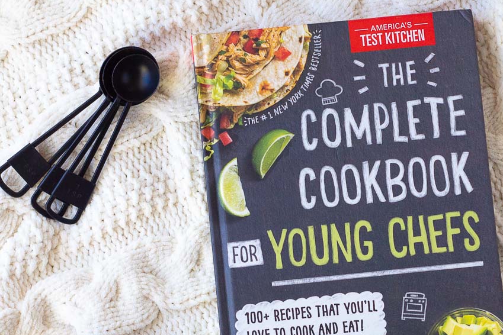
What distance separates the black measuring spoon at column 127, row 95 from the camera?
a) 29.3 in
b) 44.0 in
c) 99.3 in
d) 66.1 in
a

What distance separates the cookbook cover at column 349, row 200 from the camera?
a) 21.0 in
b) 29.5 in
b

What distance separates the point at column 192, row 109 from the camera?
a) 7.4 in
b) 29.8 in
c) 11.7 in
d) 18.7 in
b

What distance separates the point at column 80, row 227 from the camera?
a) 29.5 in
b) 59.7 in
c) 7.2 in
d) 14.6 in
a

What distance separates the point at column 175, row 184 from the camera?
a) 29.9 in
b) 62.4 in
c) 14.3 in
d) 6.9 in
a

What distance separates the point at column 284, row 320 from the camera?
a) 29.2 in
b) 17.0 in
a

